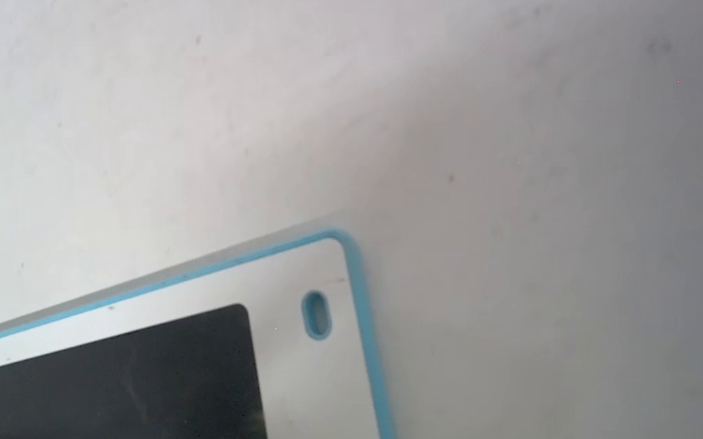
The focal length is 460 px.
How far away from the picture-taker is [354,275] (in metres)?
0.108

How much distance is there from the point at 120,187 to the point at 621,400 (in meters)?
0.131

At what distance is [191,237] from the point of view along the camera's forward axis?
121 millimetres

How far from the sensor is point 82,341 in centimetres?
12.3

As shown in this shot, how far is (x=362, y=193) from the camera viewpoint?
0.112 metres

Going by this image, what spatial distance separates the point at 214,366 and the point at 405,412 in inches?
1.87

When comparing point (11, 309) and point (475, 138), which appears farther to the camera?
point (11, 309)

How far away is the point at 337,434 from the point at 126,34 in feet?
0.421

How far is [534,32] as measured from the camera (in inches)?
4.36

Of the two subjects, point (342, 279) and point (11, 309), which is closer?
point (342, 279)

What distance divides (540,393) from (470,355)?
0.54 inches

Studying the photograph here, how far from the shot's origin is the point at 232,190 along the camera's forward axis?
121mm

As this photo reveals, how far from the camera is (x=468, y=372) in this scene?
0.324 ft

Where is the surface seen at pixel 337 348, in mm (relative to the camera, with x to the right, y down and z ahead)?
(-4, 28, 104)

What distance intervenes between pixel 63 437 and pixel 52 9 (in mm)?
138

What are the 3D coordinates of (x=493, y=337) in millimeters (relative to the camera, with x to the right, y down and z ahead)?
(28, 23, 99)

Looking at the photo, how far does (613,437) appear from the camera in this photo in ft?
0.298

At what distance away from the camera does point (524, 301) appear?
9.9 centimetres

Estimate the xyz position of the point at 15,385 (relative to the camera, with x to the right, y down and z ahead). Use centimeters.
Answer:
(-11.0, 5.0, 12.7)

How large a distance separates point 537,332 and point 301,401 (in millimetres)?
50
